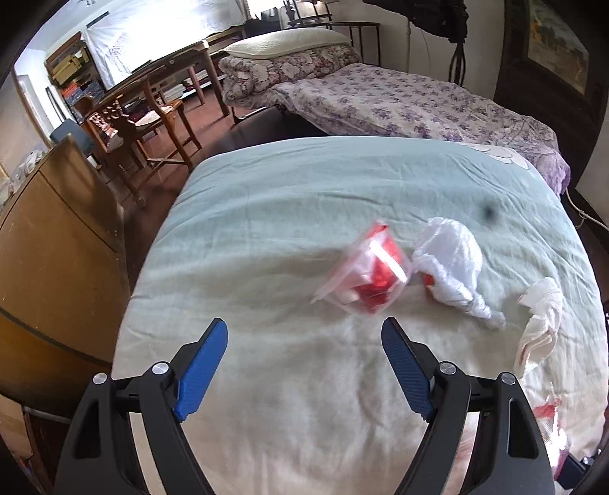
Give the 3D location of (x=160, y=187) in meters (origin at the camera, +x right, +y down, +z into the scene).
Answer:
(-0.897, -0.442, 1.197)

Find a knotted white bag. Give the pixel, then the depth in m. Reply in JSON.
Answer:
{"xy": [453, 267], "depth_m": 0.119}

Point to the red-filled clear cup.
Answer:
(367,276)

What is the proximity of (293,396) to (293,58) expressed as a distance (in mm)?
1367

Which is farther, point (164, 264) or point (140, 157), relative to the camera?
point (140, 157)

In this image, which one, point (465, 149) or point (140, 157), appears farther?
point (140, 157)

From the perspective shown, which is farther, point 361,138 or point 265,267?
point 361,138

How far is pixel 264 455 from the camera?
96 mm

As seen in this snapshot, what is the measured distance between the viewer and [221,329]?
106mm

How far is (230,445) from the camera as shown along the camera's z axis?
0.328 ft

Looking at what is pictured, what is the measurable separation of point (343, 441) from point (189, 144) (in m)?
1.812

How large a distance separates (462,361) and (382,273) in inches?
3.09

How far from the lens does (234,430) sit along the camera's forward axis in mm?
105

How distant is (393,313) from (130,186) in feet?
4.777

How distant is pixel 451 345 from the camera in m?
0.114

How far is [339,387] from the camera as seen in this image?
114mm

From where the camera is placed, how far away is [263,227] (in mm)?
179

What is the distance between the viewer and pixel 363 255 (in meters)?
0.104

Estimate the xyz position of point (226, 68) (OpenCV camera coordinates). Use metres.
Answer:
(-0.475, -1.142, 0.996)

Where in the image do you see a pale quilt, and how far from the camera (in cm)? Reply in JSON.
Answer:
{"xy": [305, 400], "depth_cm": 11.3}
